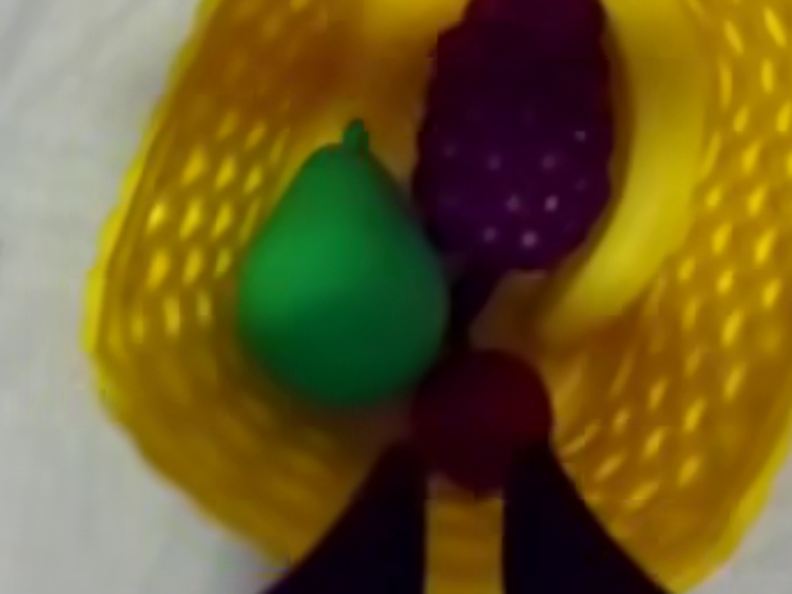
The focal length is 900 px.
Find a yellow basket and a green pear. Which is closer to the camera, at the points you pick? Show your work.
Yellow basket: at (760, 42), depth: about 27.6 cm
Green pear: at (341, 286), depth: about 23.9 cm
Comparison: 23.9 < 27.6
Answer: green pear
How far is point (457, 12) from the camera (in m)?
0.291
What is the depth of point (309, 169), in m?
0.263
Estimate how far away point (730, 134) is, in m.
0.292
